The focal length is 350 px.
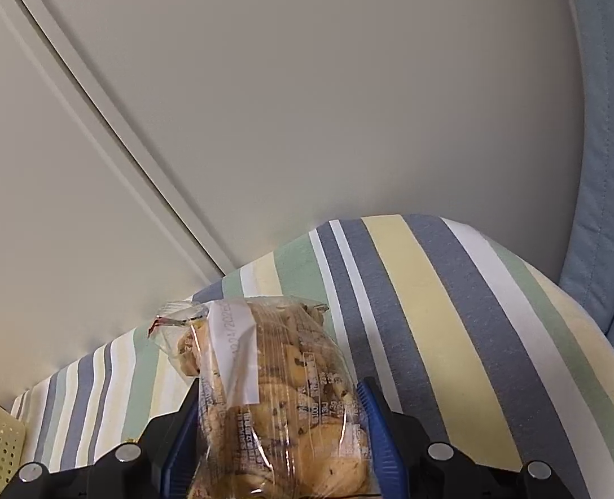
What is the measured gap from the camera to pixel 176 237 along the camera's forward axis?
0.268 m

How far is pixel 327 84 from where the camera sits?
0.227 m

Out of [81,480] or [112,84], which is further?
[112,84]

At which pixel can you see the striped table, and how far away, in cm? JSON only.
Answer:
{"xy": [483, 348], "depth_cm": 16.7}

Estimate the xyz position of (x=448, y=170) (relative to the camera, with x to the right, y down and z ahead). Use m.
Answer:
(0.122, -0.071, 0.281)

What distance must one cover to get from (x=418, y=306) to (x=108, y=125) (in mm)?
239

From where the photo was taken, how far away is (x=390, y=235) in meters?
0.260

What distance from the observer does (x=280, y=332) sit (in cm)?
9.8

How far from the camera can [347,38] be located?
209 mm

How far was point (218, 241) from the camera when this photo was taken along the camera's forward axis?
0.279m

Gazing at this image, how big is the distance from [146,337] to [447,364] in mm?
251

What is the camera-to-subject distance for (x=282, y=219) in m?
0.281

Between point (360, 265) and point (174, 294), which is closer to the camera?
point (360, 265)

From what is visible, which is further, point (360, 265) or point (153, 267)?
point (153, 267)

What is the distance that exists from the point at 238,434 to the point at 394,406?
11.3 cm

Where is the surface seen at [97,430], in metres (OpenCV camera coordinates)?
(-0.180, 0.151, 0.230)

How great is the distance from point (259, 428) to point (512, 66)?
322mm

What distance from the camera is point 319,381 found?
93 mm
